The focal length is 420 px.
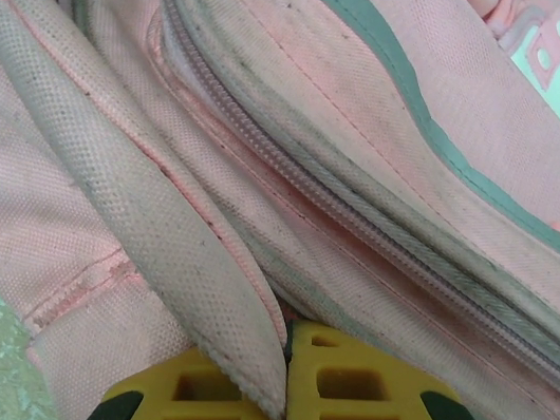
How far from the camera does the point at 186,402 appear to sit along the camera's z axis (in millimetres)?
61

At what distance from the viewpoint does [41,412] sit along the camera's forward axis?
18.5 centimetres

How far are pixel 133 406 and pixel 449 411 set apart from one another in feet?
0.147

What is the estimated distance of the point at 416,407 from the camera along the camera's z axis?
0.196 feet

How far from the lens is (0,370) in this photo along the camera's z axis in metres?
0.181

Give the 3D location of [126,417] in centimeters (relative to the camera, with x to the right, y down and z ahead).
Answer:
(-2.1, 2.8, 5.8)

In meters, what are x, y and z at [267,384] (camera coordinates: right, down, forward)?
(-0.002, 0.027, 0.066)

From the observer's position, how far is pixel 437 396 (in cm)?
6.3

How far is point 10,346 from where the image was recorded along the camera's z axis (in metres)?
0.183

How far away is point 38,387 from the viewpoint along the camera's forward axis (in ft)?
0.608

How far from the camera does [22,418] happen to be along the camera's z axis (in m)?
0.182

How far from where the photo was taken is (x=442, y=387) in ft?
0.214

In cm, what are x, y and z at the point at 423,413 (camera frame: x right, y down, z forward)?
(2.0, 2.8, 5.9)
